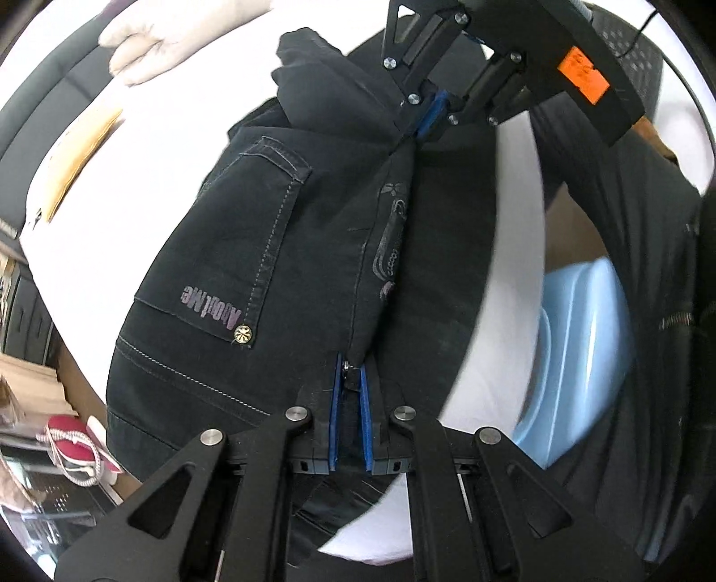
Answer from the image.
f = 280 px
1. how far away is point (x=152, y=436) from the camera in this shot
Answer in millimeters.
106 millimeters
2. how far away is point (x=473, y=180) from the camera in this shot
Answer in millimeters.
188 millimeters
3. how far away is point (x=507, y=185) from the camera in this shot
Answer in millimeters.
187 millimeters
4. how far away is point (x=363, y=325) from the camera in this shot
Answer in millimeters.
144 millimeters
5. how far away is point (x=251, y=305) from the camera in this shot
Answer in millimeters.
148 millimeters
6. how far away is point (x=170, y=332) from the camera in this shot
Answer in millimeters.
132 millimeters
